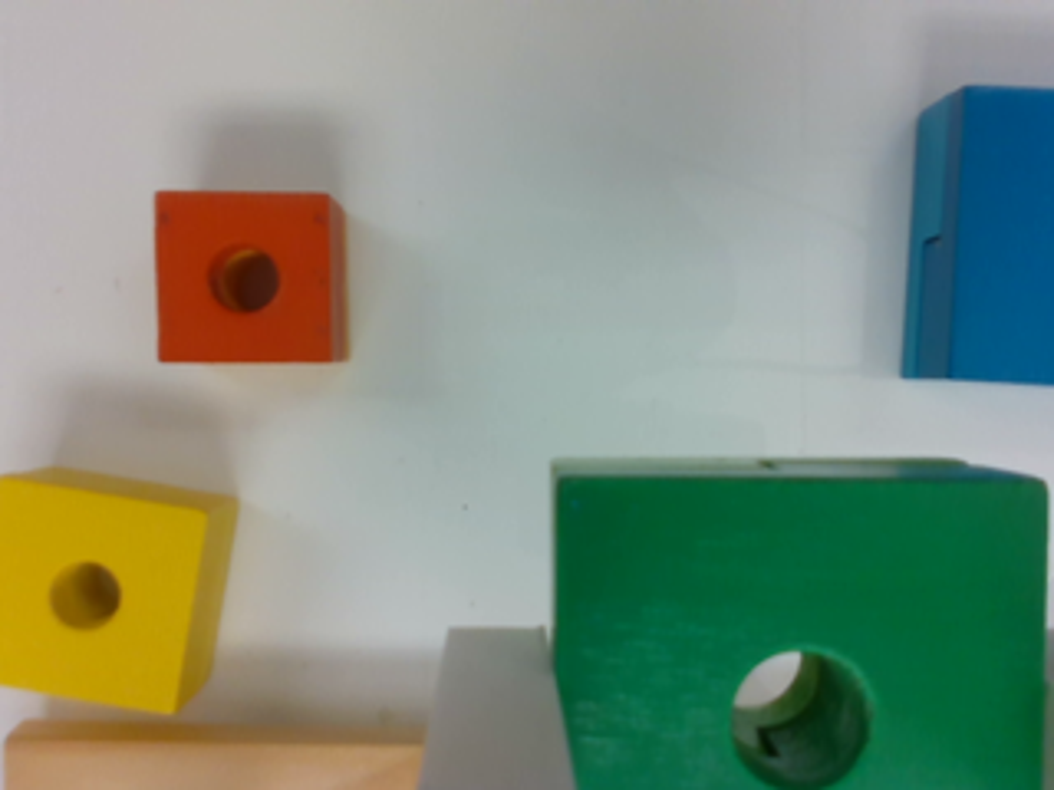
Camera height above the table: 26.9 cm
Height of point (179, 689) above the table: 2.8 cm
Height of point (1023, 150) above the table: 2.6 cm
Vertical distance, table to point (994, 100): 2.6 cm
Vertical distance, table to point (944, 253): 2.0 cm
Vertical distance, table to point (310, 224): 2.9 cm
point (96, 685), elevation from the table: 2.9 cm
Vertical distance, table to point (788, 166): 0.0 cm
